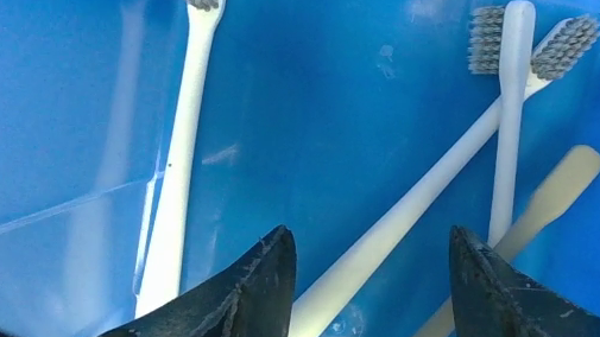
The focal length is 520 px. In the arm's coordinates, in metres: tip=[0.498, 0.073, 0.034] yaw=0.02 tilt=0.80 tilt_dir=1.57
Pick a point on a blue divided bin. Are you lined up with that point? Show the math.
Blue divided bin: at (21, 14)
Where the gripper would land if lowered vertically: (371, 231)
Gap right in the image: about -0.078 m
Gap up in the image: about 0.057 m
Image right, in the arm's axes = (cos(yaw), sin(yaw)) = (cos(0.02), sin(0.02)) = (1.000, 0.020)
Image up, in the arm's axes = (-sin(yaw), cos(yaw)) = (-0.020, 1.000)
Move = gap right * image right + gap up * image up = -0.078 * (1.000, 0.020) + 0.057 * (-0.020, 1.000) = (-0.079, 0.055) m
Target = tip + move = (0.498, 0.073) + (-0.079, 0.055) = (0.419, 0.128) m
Distance to move = sqrt((-0.079)^2 + 0.055^2) = 0.096 m
Lined up (within 0.02 m)? 0.096 >= 0.02, so no
